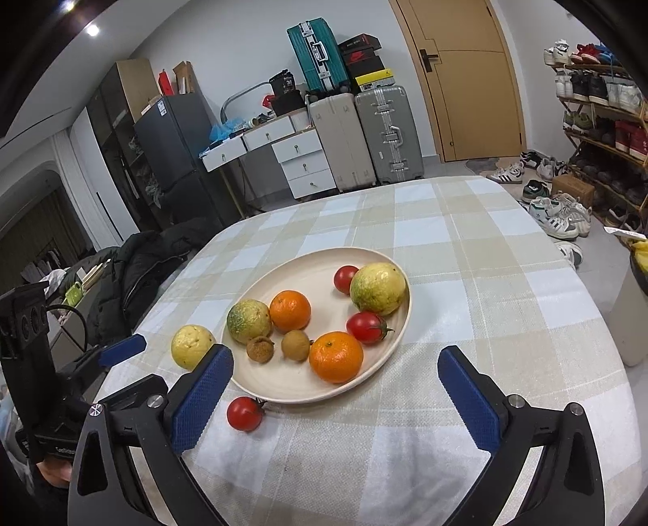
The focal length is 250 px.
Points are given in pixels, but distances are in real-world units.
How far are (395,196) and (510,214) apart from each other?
0.768ft

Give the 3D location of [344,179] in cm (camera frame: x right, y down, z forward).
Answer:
(8.3, -84.3, 198.7)

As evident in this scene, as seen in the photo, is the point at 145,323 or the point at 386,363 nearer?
the point at 386,363

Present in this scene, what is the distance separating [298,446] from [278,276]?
216 millimetres

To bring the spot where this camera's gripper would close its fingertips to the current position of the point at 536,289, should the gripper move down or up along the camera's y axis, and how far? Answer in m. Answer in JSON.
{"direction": "up", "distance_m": 0.027}

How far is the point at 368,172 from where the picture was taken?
191.2 cm

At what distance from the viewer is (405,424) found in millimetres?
151

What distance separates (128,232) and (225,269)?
3432 mm

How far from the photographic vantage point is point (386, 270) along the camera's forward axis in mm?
213

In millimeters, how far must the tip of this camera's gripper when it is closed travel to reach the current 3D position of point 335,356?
54

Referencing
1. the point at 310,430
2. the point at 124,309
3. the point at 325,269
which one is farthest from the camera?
the point at 124,309

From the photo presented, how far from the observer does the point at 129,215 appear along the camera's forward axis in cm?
240.7

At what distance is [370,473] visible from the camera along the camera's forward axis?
129 mm

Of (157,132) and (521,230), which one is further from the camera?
(157,132)

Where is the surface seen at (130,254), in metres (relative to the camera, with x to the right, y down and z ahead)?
(-0.755, -0.092, 0.685)

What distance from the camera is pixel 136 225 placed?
2.503 m

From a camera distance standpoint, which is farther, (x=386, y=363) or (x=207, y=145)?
(x=207, y=145)

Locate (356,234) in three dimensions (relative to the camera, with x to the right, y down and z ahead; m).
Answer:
(0.034, -0.071, 0.390)

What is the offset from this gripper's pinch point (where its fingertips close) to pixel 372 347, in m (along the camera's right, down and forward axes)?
(0.031, 0.023, 0.081)

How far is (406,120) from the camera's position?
161.0cm

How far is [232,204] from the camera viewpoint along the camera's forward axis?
8.103ft

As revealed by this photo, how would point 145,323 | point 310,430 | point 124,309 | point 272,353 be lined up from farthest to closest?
point 124,309
point 145,323
point 272,353
point 310,430

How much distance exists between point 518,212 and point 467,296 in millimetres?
216

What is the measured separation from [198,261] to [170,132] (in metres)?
2.335

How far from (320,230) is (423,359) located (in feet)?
1.028

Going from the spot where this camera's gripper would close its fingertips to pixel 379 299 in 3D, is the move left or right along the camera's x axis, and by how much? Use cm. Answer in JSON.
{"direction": "right", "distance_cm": 3.6}

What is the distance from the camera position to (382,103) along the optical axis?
1.554 metres
